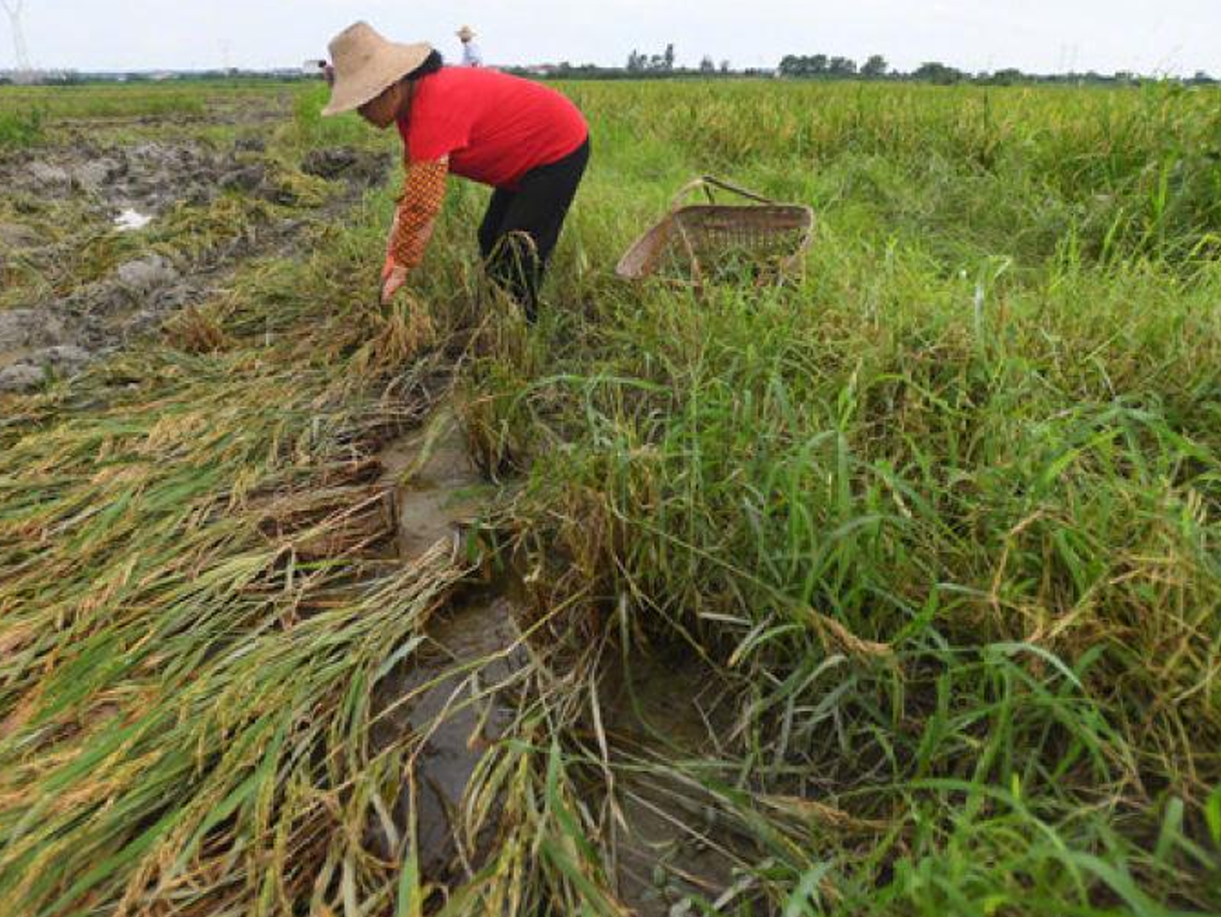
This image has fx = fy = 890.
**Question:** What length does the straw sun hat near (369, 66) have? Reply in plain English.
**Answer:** Probably 0.35 m.

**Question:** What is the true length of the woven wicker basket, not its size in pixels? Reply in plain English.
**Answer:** I make the woven wicker basket about 0.59 m.

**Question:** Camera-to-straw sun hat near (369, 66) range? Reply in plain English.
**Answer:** That's 2.53 m.

